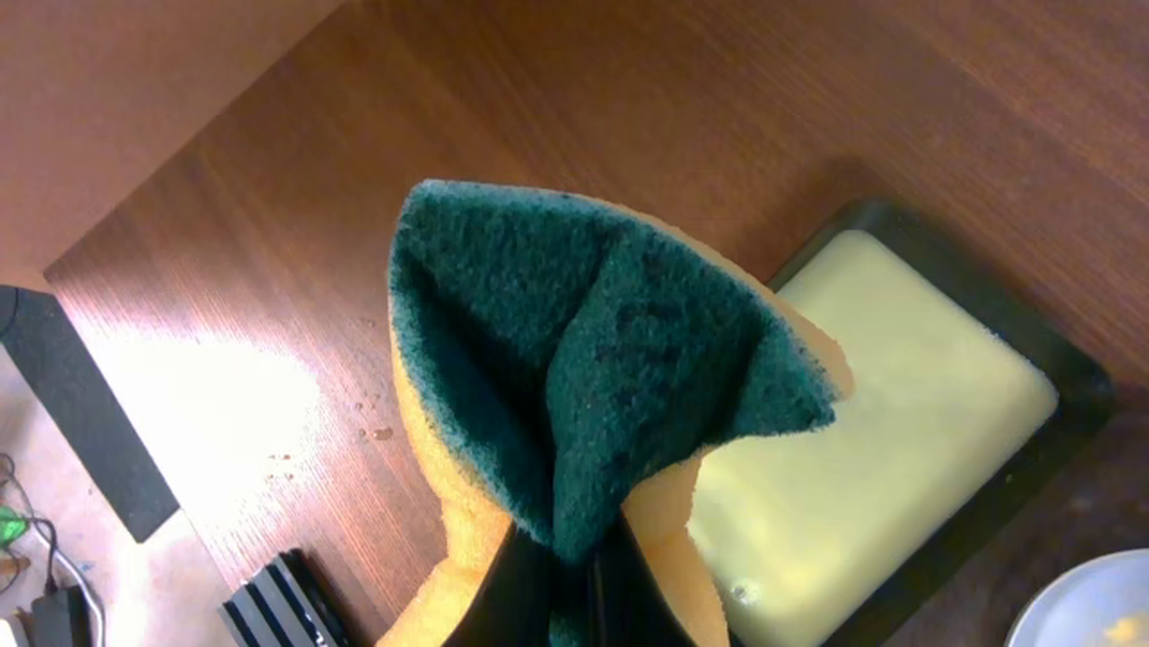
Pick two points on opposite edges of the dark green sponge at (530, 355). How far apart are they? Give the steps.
Real span ≈ 4.6 cm
Endpoints: (429, 411), (703, 260)
Span in pixels = sqrt((703 - 429)^2 + (411 - 260)^2) = 313 px
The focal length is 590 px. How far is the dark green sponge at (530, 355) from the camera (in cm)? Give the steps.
Depth = focal length * real span / span in pixels = 590 * 4.6 / 313 = 8.7 cm
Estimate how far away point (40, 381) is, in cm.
146.9
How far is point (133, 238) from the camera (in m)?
0.509
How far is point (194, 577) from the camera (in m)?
1.286
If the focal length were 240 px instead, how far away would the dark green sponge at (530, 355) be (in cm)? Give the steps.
Depth = focal length * real span / span in pixels = 240 * 4.6 / 313 = 3.5 cm
